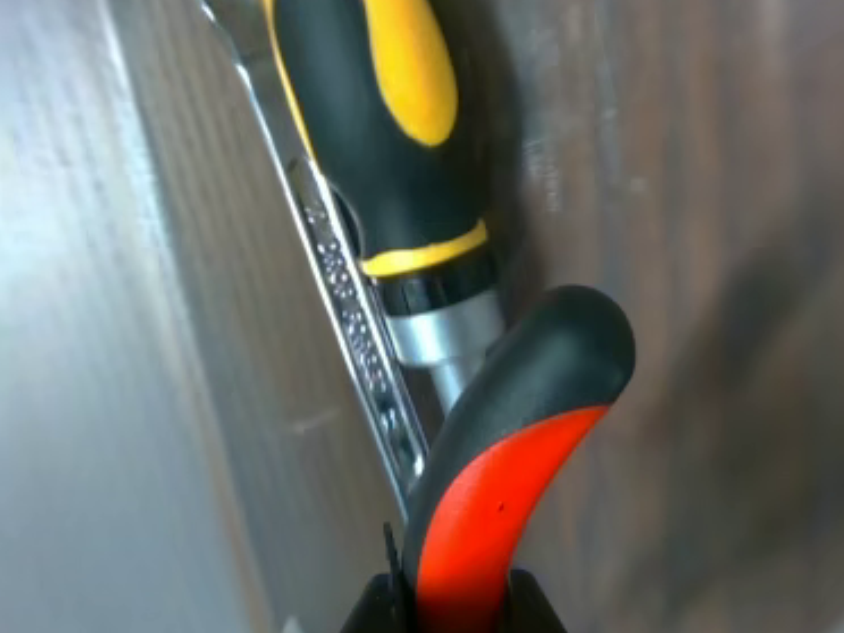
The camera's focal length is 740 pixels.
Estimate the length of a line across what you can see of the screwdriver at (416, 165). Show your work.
True size ≈ 2.5 cm
Edge pixels: (335, 189), (472, 149)
Size in the image = sqrt((472 - 335)^2 + (189 - 149)^2) = 143 px
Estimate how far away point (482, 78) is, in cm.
14.4
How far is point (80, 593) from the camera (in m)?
0.185
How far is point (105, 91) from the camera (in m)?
0.152
